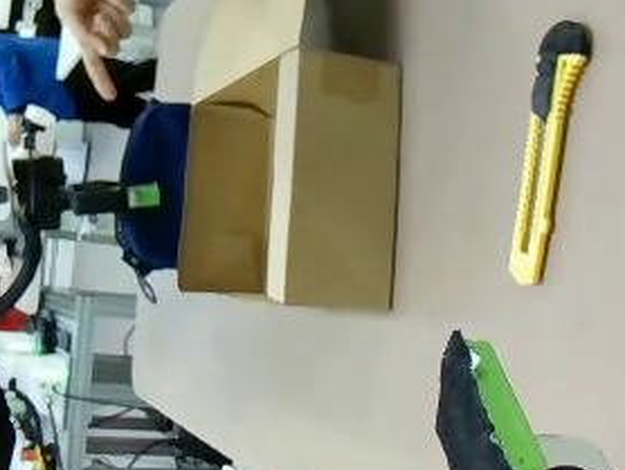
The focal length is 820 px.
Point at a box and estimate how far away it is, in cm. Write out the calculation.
Position in the image: (288, 219)
Opposite edges: (282, 301), (306, 51)
Span in pixels = sqrt((306 - 282)^2 + (301 - 51)^2) = 251 px
Physical span ≈ 17.5 cm
Distance = focal length * physical span / span in pixels = 820 * 17.5 / 251 = 57.2 cm
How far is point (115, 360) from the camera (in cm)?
243.1
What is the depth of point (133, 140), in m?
0.998
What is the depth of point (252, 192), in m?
0.790
